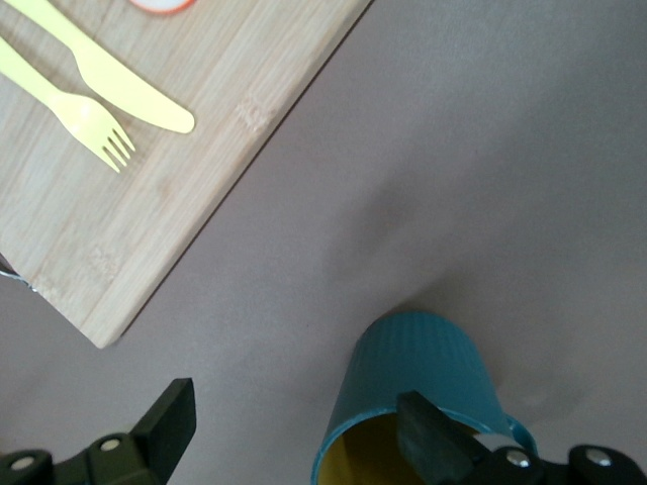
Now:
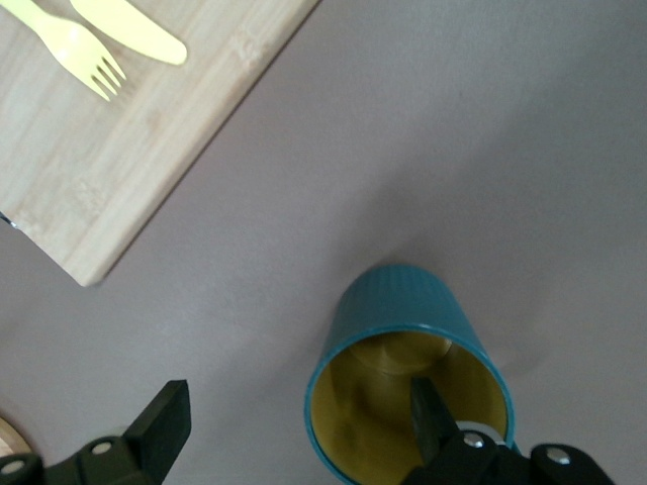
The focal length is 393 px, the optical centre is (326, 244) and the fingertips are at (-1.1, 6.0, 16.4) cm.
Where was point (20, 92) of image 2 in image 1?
[37, 163]
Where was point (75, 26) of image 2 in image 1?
[86, 101]
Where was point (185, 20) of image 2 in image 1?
[192, 90]
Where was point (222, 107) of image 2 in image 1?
[231, 173]
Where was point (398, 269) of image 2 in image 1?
[411, 318]
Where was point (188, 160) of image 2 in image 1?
[199, 224]
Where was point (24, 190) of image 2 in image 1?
[42, 256]
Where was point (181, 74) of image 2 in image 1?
[189, 141]
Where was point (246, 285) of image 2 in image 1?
[260, 344]
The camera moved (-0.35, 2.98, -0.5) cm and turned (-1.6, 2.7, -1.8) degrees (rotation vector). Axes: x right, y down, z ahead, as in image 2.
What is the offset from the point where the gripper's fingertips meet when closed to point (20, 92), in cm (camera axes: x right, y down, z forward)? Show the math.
In image 1: (37, 163)
Lens distortion: small
Without the rotation = (37, 163) rotated by (1.6, -2.7, 1.8) degrees = (8, 138)
Shift in y = 138 - 92 = 46 px
Pixels from centre = 138 - 244 = -106 px
Depth = (focal length * move down - pixels from centre * move ahead) / shift = (393 * 2.98 - (-106) * (-0.5)) / 46 = (1171.14 - 53) / 46 = 1118.14 / 46 = 24.3 cm
Right of the camera ~ -19.1 cm
Down from the camera ~ -9.5 cm
From the fingertips = (right, down, depth) - fingertips = (-19.1, -9.5, 24.3) - (-1.1, 6.0, 16.4) = (-18.0, -15.5, 7.9) cm
Is that point where the fingertips would close? no
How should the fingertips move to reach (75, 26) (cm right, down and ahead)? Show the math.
In image 1: (86, 101)
Lens distortion: small
Without the rotation = (86, 101) rotated by (1.6, -2.7, 1.8) degrees = (62, 76)
Shift in y = 76 - 26 = 50 px
Pixels from centre = 76 - 244 = -168 px
Depth = (focal length * move down - pixels from centre * move ahead) / shift = (393 * 2.98 - (-168) * (-0.5)) / 50 = (1171.14 - 84) / 50 = 1087.14 / 50 = 21.7 cm
Right of the camera ~ -14.0 cm
Down from the camera ~ -12.1 cm
From the fingertips = (right, down, depth) - fingertips = (-14.0, -12.1, 21.7) - (-1.1, 6.0, 16.4) = (-12.9, -18.1, 5.3) cm
Is that point where the fingertips would close? no
